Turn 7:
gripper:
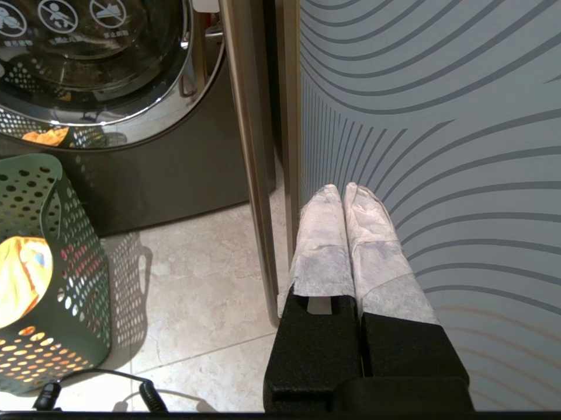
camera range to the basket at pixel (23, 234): 34.4 inches
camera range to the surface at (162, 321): 33.3 inches
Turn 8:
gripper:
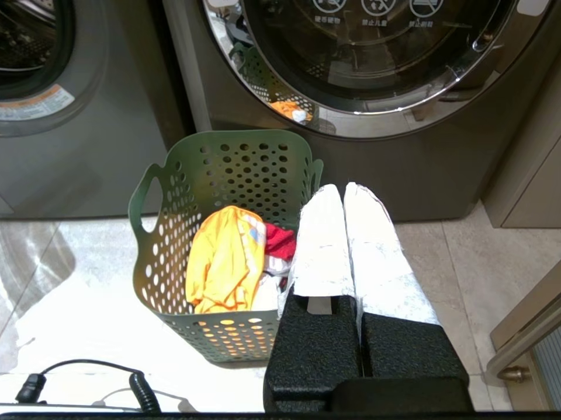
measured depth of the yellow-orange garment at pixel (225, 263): 28.9 inches
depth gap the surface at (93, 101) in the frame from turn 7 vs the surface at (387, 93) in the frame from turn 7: 19.3 inches
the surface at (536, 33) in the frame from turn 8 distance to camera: 21.8 inches
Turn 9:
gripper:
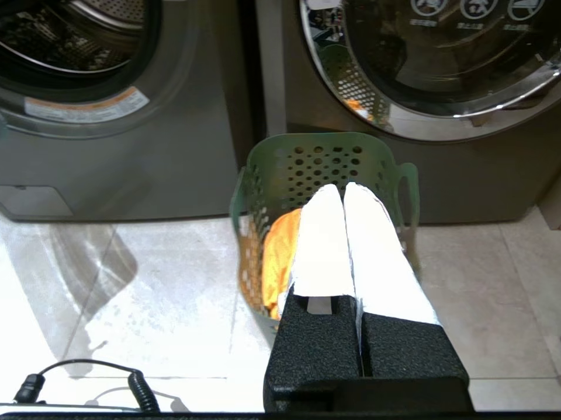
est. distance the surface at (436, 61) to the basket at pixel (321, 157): 10.5 inches
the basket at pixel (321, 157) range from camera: 29.5 inches
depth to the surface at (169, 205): 35.9 inches
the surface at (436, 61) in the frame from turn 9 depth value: 23.6 inches
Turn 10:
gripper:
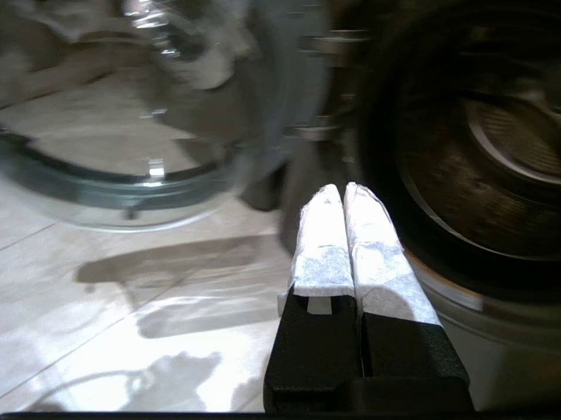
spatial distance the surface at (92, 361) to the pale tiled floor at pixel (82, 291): 6.4 inches
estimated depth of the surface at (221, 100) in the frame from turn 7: 30.8 inches
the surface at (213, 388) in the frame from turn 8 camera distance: 28.1 inches
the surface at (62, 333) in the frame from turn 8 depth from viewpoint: 31.5 inches
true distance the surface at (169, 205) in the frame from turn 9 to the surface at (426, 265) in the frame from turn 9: 24.3 inches
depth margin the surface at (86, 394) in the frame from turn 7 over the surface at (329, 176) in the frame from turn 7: 15.0 inches
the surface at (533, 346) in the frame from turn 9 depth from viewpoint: 28.3 inches
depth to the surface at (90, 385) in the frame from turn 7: 30.3 inches
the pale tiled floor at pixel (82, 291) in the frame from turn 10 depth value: 35.5 inches
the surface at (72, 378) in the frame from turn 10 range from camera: 31.7 inches
